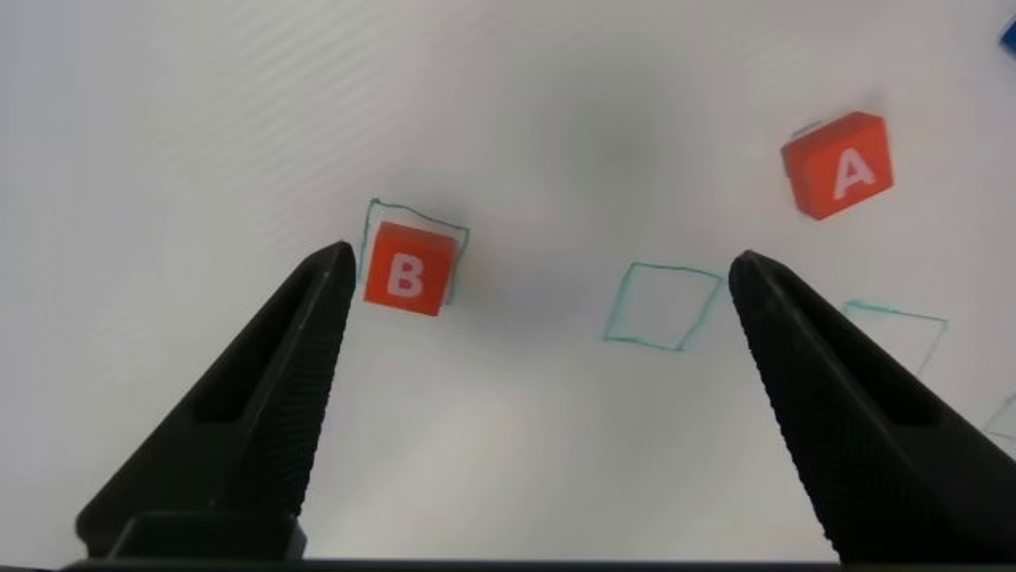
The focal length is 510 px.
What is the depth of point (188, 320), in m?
0.215
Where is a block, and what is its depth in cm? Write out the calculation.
Pixel: (837, 161)
Edges: (824, 127), (858, 201)
Span in the image = sqrt((858 - 824)^2 + (201 - 127)^2) = 81 px
Actual span ≈ 3.1 cm
Depth = focal length * actual span / span in the image = 510 * 3.1 / 81 = 19.5 cm
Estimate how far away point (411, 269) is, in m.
0.195
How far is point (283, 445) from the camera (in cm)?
8.4
